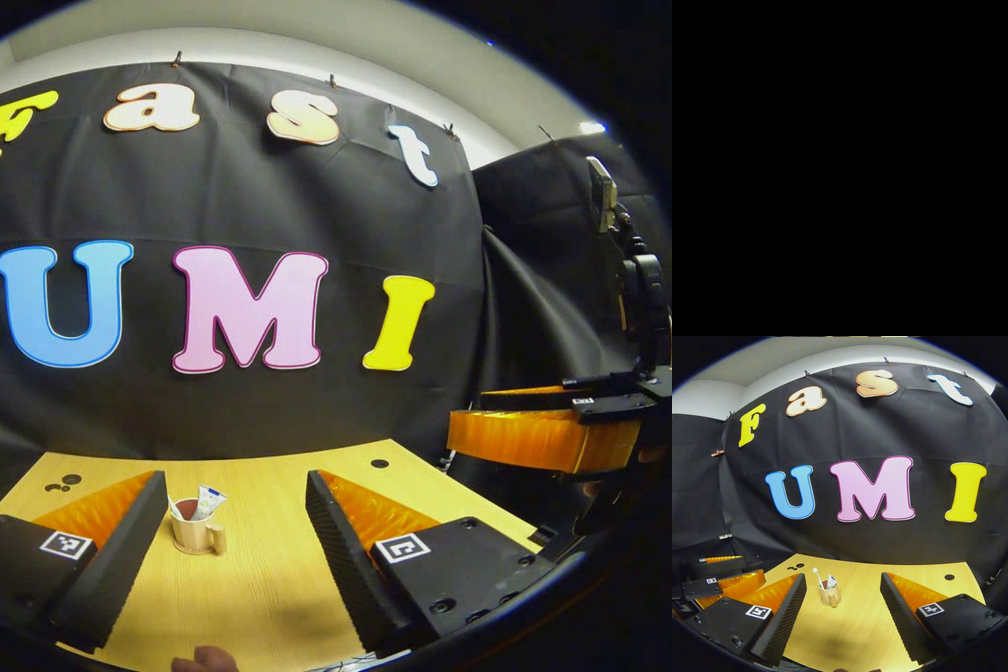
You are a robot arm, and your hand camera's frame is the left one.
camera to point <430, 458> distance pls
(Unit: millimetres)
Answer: 1091 millimetres
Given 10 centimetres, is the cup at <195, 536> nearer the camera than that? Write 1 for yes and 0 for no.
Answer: 0
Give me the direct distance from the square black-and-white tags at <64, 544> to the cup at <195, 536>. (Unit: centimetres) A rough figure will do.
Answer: 47 centimetres
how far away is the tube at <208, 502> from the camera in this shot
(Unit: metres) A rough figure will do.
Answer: 0.36 metres
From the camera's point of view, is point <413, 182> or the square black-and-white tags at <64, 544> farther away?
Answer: Point <413, 182>
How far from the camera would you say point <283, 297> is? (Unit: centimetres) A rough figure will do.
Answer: 67 centimetres
